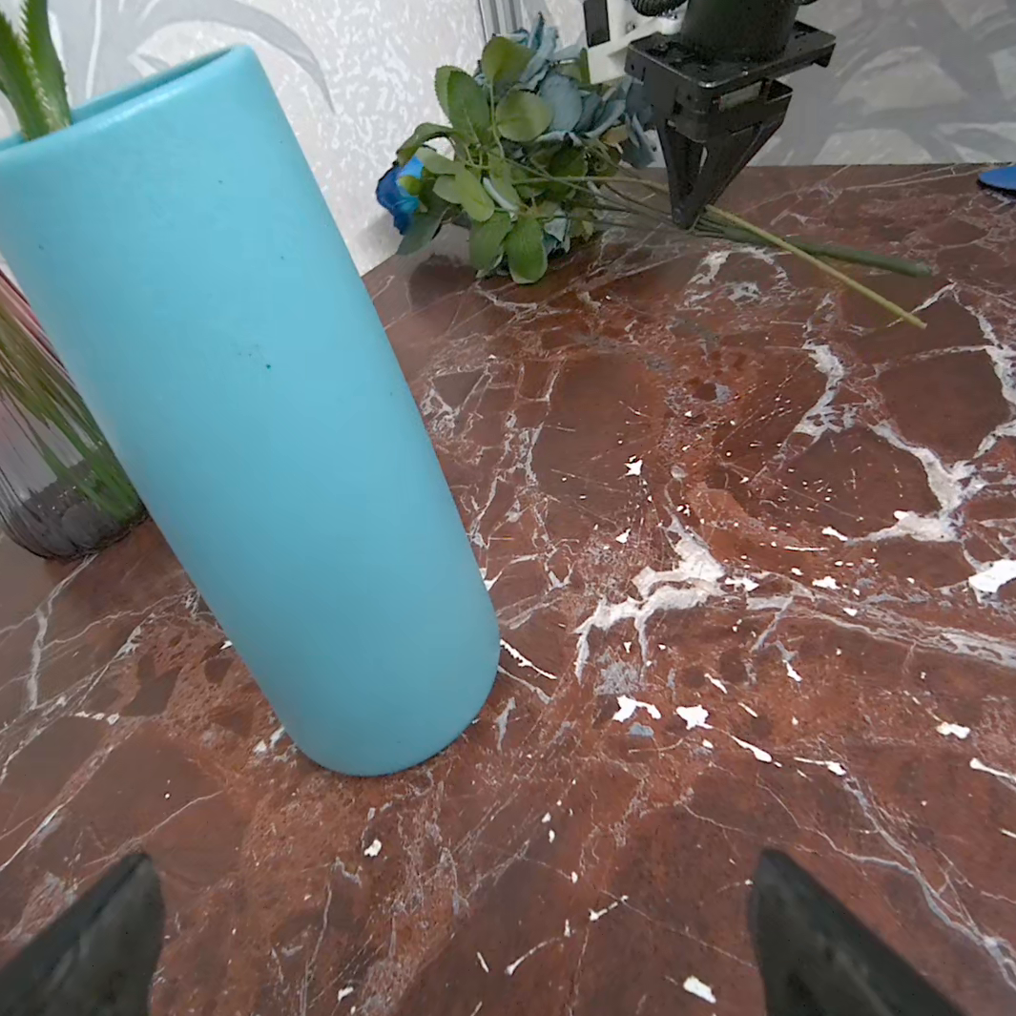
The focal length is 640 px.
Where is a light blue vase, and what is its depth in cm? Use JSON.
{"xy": [237, 400], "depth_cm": 16.0}
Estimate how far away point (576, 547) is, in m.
0.32
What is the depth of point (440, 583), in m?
0.22
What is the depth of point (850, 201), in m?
0.50
